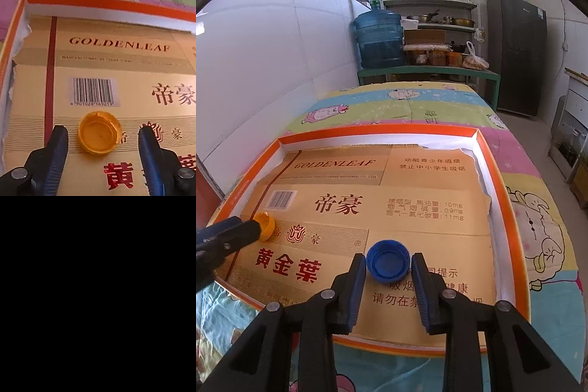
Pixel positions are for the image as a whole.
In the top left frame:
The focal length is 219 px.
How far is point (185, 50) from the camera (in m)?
0.253
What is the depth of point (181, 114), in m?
0.183
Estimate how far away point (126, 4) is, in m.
0.245
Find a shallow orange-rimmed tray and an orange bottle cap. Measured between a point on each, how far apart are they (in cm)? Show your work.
Shallow orange-rimmed tray: pixel (126, 6), depth ≈ 24.6 cm
Orange bottle cap: pixel (99, 132), depth ≈ 14.9 cm
Gap across the image ≈ 12.4 cm
Depth gap = 24.6 − 14.9 = 9.7 cm
Total distance = √(gap across the image² + depth gap²) = √(12.4² + 9.7²) = 15.7 cm
